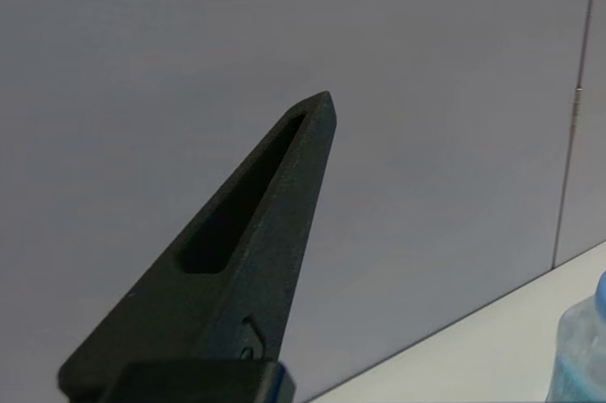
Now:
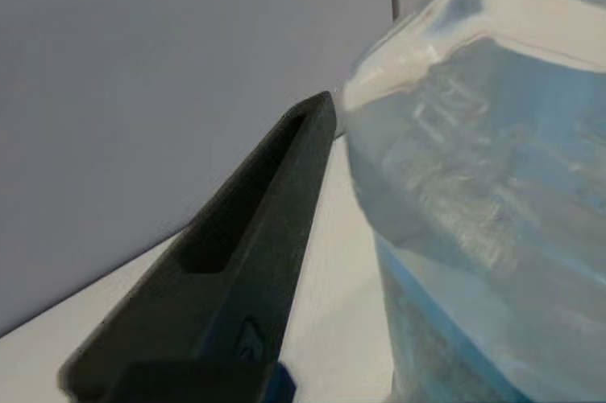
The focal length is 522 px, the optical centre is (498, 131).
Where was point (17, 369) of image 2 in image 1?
[401, 366]
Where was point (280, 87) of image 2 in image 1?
[503, 266]
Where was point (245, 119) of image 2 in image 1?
[487, 278]
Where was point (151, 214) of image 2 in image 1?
[446, 313]
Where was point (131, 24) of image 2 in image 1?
[467, 250]
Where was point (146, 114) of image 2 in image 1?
[460, 277]
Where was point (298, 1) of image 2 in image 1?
[518, 236]
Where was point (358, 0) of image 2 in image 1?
[539, 232]
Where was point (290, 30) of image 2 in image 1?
[512, 245]
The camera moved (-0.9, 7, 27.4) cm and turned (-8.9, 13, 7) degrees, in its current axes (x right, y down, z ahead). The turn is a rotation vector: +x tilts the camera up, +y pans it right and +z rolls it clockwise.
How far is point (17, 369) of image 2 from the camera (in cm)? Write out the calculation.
In image 1: (401, 366)
Lens distortion: small
Without the rotation = (401, 366) rotated by (8.9, -13, -7) degrees = (306, 303)
Disparity in x = 306 - 17 = 289 px
Pixels from centre = 306 - 498 = -192 px
Depth = (focal length × move right - pixels from centre × move ahead) / disparity = (522 × (-0.9) - (-192) × 27.4) / 289 = (-469.8 - (-5260.8)) / 289 = 4791 / 289 = 16.6 cm
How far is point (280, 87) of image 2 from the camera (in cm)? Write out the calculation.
In image 1: (503, 266)
Lens distortion: small
Without the rotation = (503, 266) rotated by (8.9, -13, -7) degrees = (396, 190)
Disparity in x = 396 - 280 = 116 px
Pixels from centre = 396 - 498 = -102 px
Depth = (focal length × move right - pixels from centre × move ahead) / disparity = (522 × (-0.9) - (-102) × 27.4) / 116 = (-469.8 - (-2794.8)) / 116 = 2325 / 116 = 20.0 cm
